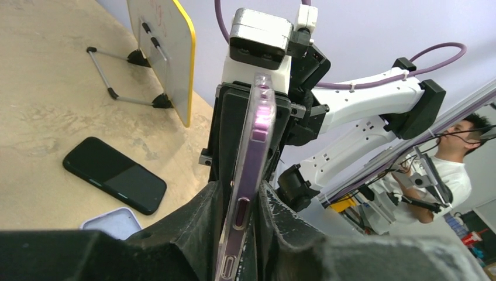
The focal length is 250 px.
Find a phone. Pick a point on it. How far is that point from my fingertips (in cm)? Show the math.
Where the fingertips would meet: at (238, 185), depth ~ 14.8 cm
Phone: at (93, 161), depth ~ 37.7 cm
Ahead = object depth - fingertip depth = 37.7 - 14.8 = 22.9 cm
Right of the fingertips ~ -23.1 cm
Down from the fingertips ~ 0.3 cm
Total distance = sqrt(ahead**2 + right**2 + down**2) = sqrt(22.9**2 + (-23.1)**2 + 0.3**2) = 32.5 cm
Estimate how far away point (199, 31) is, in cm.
73.5
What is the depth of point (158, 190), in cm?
42.7
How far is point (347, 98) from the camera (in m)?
0.364
